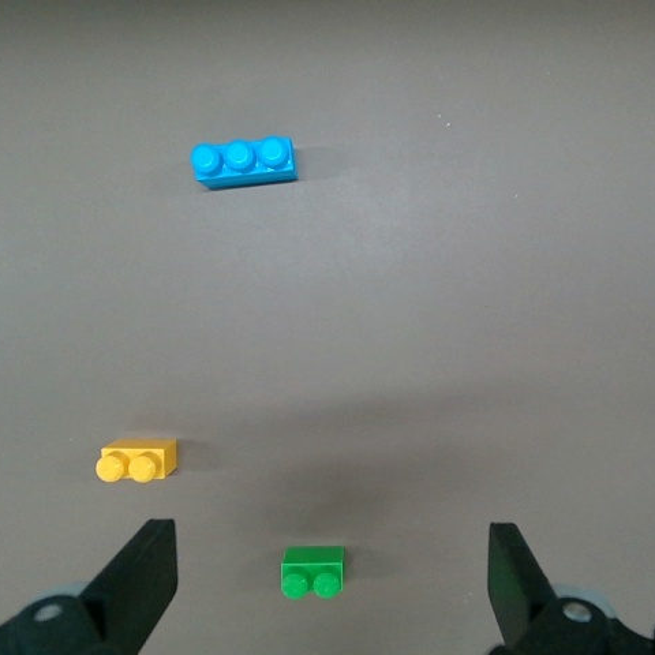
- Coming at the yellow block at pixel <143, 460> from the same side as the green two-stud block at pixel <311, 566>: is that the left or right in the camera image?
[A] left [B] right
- [B] right
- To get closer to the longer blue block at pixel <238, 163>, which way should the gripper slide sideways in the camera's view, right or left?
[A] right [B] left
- [B] left
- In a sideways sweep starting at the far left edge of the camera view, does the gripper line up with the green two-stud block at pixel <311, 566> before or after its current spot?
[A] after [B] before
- [B] before
